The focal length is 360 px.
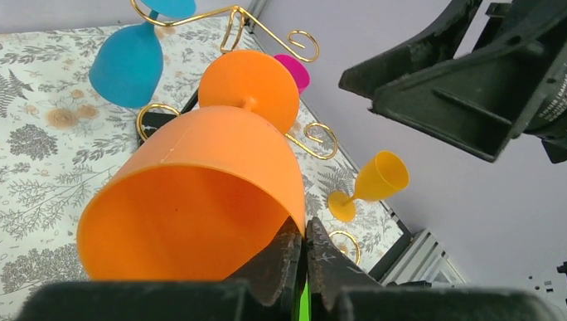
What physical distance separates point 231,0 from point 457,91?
841 mm

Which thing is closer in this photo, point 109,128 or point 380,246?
point 109,128

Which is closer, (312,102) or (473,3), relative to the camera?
(473,3)

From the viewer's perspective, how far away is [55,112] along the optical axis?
0.593 m

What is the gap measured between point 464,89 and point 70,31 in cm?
72.6

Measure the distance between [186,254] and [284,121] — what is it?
5.49 inches

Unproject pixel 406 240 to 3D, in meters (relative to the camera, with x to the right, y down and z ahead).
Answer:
(0.299, 0.193, 0.836)

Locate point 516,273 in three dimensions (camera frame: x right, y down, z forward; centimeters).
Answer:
(53.6, 25.9, 76.8)

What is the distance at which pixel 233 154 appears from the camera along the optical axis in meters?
0.118

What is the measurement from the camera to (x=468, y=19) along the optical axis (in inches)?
9.71

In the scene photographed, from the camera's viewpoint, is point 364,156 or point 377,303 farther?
point 364,156

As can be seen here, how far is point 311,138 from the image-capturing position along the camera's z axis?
32.20 inches

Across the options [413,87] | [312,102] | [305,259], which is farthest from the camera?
[312,102]

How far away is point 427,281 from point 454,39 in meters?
0.681

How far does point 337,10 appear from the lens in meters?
0.841

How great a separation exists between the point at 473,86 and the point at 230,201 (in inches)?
5.79

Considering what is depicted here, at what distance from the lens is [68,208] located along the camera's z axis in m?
0.525

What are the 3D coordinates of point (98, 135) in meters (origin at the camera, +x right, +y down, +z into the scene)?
(-0.302, -0.040, 0.606)

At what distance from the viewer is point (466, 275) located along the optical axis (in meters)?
0.854

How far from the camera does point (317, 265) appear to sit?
0.292ft

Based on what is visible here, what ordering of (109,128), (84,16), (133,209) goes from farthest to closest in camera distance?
(84,16), (109,128), (133,209)

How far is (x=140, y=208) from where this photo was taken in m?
0.151

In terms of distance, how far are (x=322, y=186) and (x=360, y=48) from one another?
0.337 metres
